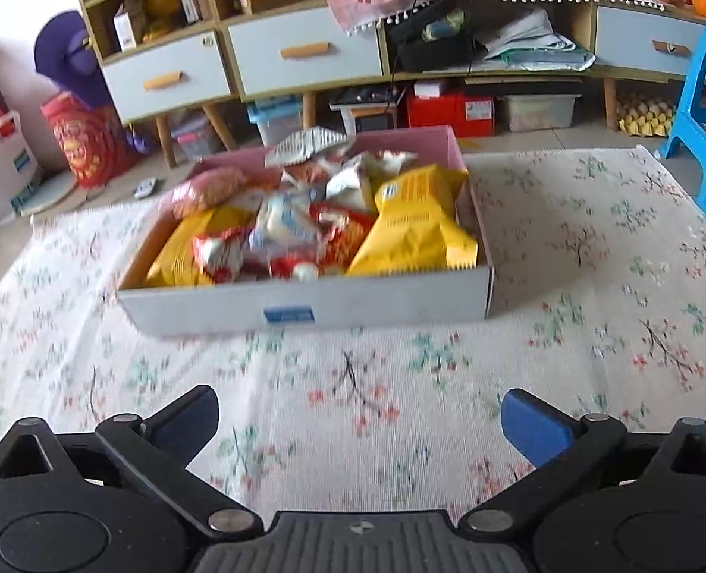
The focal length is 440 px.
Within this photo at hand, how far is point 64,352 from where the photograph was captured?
0.321m

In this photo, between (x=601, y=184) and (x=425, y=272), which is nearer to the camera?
(x=425, y=272)

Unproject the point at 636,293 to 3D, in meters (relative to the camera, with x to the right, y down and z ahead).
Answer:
(0.202, 0.005, 0.270)

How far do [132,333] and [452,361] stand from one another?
24.6cm

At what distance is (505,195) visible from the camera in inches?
14.66

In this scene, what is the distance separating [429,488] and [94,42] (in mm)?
1319

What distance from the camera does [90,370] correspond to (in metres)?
0.303

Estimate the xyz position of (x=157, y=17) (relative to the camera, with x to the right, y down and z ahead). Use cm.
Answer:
(-57.1, -77.8, 101.8)

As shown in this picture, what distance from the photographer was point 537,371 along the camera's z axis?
0.243m

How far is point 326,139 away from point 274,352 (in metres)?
0.189

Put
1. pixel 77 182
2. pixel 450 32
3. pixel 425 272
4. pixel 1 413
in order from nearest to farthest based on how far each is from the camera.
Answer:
pixel 425 272, pixel 1 413, pixel 450 32, pixel 77 182

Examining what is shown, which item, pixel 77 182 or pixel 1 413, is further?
pixel 77 182

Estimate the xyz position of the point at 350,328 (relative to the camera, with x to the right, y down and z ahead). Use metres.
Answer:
(-0.002, 0.027, 0.285)

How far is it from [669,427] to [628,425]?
0.090 feet

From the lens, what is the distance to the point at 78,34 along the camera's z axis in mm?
975

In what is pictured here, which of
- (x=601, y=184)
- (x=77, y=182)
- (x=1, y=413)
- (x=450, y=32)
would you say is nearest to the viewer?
(x=1, y=413)

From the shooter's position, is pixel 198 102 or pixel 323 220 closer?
pixel 323 220

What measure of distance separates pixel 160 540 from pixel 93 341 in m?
0.336

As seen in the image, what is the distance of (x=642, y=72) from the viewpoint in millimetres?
894

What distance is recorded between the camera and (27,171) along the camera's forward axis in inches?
52.68

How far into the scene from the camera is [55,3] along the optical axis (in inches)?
40.49

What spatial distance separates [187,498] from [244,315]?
228 mm

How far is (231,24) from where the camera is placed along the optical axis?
3.022 feet
